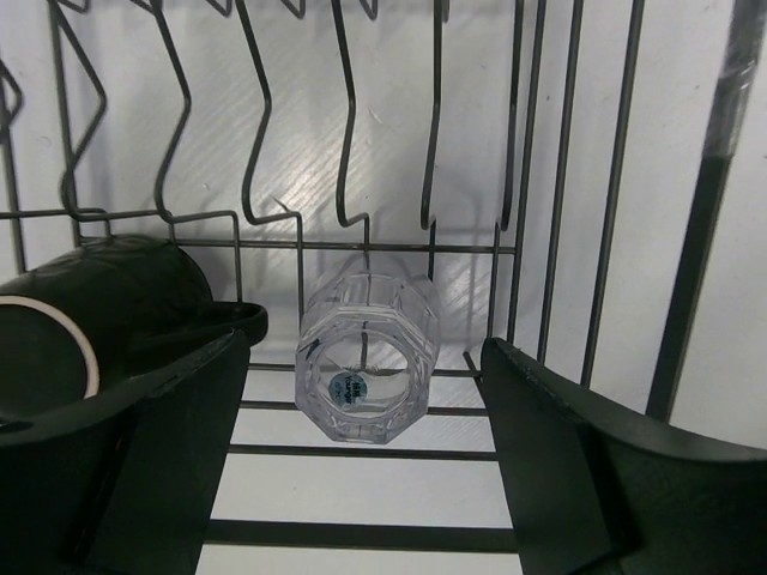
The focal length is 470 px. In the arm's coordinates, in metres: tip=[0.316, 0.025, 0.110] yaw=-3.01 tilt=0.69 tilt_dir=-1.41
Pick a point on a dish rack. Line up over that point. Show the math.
Dish rack: at (477, 539)
Going straight down, the gripper lands at: (365, 335)
Offset right in the image ≈ 0.038 m
Offset up in the image ≈ -0.062 m
Image right, in the arm's axes = (cos(yaw), sin(yaw)) = (cos(-3.01), sin(-3.01)) = (-0.991, -0.131)
Image up, in the arm's axes = (-sin(yaw), cos(yaw)) = (0.131, -0.991)
Move = offset right × image right + offset up × image up = 0.038 × (-0.991, -0.131) + (-0.062) × (0.131, -0.991) = (-0.046, 0.056) m
Goal = tip + move = (0.316, 0.025) + (-0.046, 0.056) = (0.270, 0.081) m
Distance to move = √((-0.046)² + 0.056²) = 0.072 m
Lined up before the move (within 0.02 m)? 0.072 ≥ 0.02, so no
